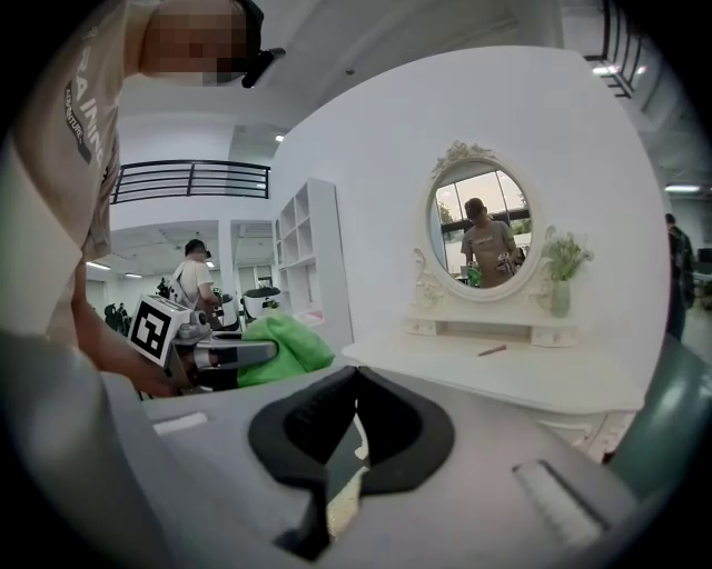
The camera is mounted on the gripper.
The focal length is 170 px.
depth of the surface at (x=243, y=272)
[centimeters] Roughly 410.1 cm.
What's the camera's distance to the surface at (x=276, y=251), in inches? Roughly 81.0 in.
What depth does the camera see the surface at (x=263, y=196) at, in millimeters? Roughly 3132 mm.
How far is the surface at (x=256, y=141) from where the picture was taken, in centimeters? Roughly 314.0 cm.
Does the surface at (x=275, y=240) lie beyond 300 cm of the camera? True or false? False.
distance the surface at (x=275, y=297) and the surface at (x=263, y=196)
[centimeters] Roughly 243.6 cm.
